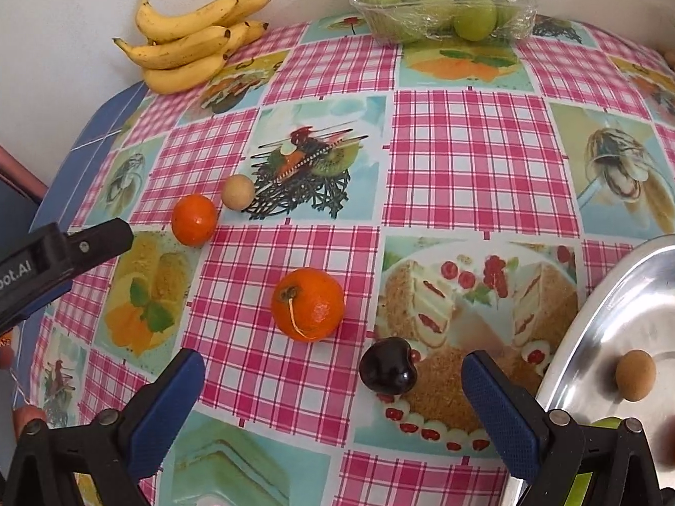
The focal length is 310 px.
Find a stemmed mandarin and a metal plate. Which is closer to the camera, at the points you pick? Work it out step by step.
Stemmed mandarin: at (308, 305), depth ~ 14.1 cm
Metal plate: at (576, 333), depth ~ 9.6 cm
Comparison: 9.6 < 14.1
Closer to the camera: metal plate
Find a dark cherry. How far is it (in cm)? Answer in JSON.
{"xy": [387, 366], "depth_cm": 13.0}
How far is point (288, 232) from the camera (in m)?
0.198
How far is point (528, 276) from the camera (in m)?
0.142
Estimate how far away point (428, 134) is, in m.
0.194
